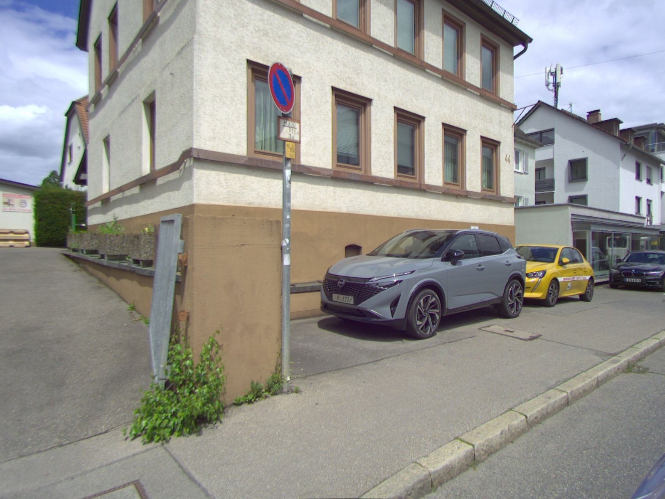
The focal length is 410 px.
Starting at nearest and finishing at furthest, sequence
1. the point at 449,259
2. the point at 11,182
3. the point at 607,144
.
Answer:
1. the point at 449,259
2. the point at 11,182
3. the point at 607,144

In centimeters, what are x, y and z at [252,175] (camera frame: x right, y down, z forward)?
(-136, -121, 707)

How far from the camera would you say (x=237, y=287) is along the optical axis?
3.60m

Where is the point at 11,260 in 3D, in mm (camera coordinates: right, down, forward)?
(-8632, 278, 11514)

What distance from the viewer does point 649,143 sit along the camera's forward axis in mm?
35304

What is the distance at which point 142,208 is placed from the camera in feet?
28.5

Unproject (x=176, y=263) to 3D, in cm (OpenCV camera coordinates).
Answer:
(-125, 11, 337)

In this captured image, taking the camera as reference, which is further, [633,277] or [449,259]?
[633,277]

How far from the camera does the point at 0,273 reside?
9351 millimetres

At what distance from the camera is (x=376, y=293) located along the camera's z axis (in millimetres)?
5660

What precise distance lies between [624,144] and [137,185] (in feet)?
105

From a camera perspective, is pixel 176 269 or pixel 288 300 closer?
pixel 176 269

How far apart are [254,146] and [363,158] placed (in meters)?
2.60

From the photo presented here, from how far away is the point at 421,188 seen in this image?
9863 millimetres

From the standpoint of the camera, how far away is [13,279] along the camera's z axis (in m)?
8.72

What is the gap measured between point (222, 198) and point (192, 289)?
354 centimetres

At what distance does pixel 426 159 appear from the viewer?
9946 mm

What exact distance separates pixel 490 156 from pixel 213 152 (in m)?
9.00

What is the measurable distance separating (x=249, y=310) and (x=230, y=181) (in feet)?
6.67

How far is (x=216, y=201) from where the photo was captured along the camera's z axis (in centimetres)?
669

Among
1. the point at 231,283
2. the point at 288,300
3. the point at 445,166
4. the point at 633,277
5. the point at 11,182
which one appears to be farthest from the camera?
the point at 11,182

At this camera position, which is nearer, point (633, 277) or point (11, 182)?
point (633, 277)

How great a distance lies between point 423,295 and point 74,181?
1502 centimetres
